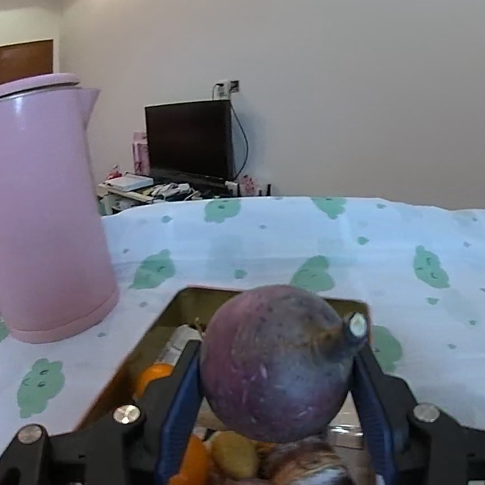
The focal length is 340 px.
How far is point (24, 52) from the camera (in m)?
2.61
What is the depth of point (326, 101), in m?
1.42
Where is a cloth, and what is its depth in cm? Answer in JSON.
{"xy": [428, 263], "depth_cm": 38.6}
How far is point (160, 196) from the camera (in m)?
1.84
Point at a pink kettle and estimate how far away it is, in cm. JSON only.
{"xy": [20, 136], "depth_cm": 19.7}
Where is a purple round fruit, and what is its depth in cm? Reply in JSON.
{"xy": [275, 359], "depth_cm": 8.6}
